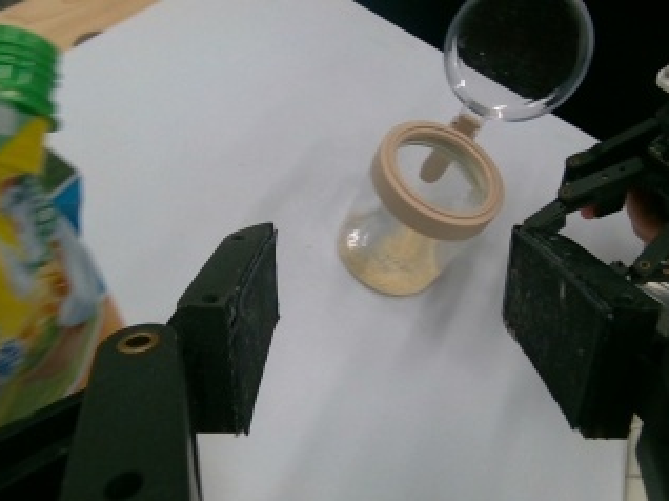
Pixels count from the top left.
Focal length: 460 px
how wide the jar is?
around 7.5 cm

